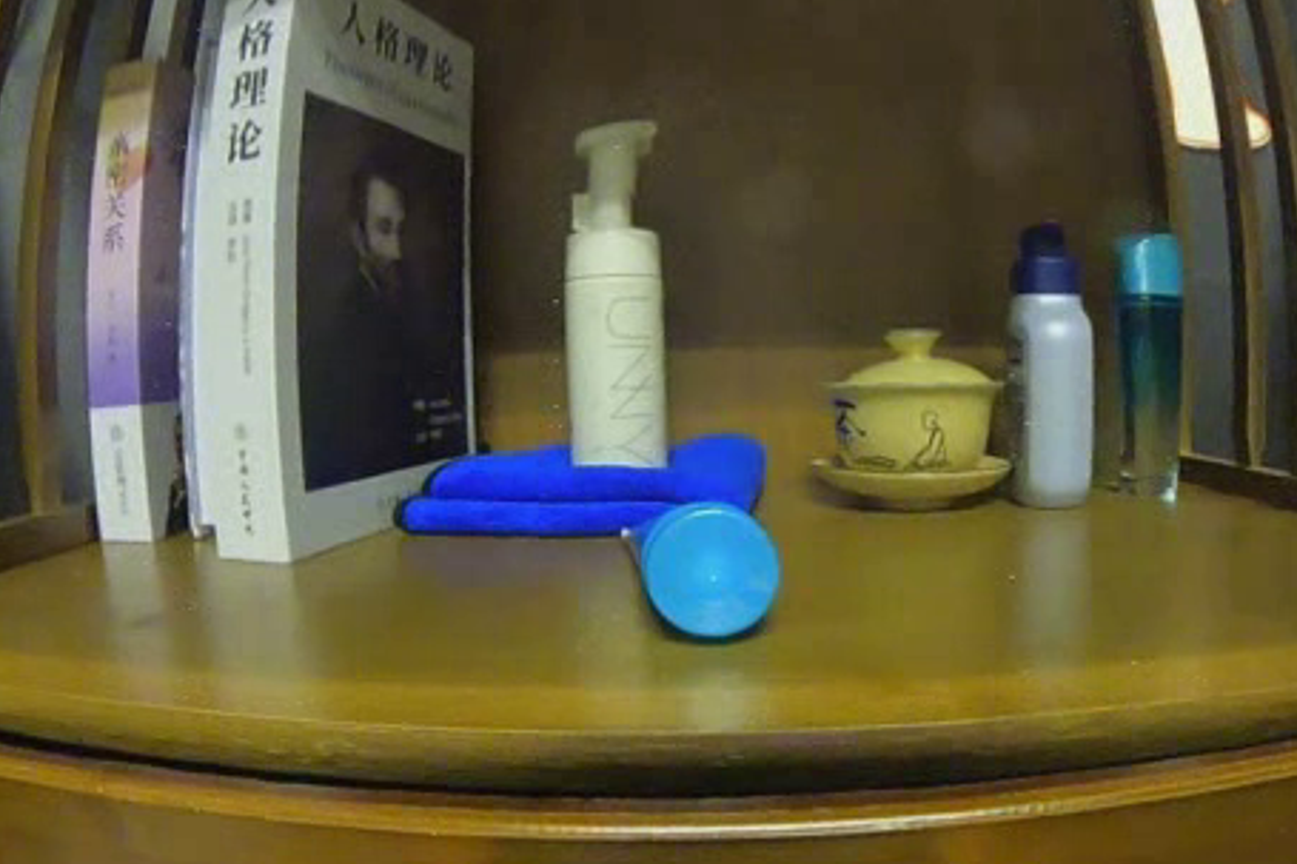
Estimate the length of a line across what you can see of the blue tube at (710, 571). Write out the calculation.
True size ≈ 3.4 cm
Opposite edges: (639, 582), (780, 562)
Size in pixels = √((780 - 639)² + (582 - 562)²) = 142 px
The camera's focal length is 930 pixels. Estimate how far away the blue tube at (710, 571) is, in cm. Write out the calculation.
Depth = focal length × true size / size in pixels = 930 × 3.4 / 142 = 22.3 cm
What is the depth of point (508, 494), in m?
0.36
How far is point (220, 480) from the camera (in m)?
0.31
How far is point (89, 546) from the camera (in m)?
0.33
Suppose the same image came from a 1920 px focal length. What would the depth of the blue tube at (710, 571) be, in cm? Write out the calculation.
Depth = focal length × true size / size in pixels = 1920 × 3.4 / 142 = 46.0 cm
